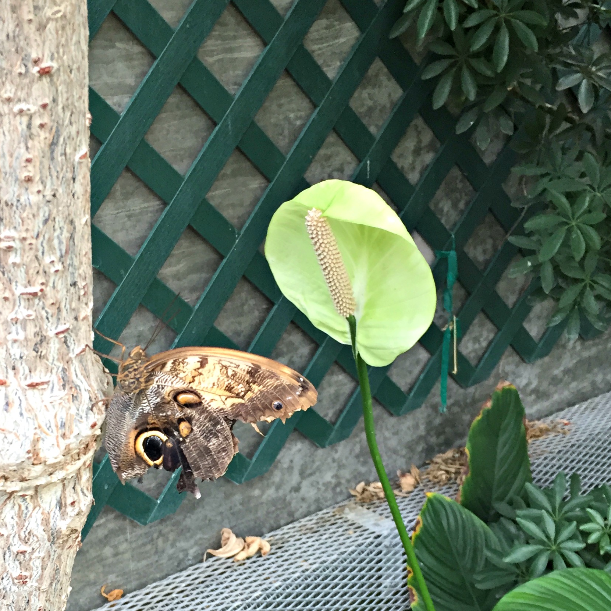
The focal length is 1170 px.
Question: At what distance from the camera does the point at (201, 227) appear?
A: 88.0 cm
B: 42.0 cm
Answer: A

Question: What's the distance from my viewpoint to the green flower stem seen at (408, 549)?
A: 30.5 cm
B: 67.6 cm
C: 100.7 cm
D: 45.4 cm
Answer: B

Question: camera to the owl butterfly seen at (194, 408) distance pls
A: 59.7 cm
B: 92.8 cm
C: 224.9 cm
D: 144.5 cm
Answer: A

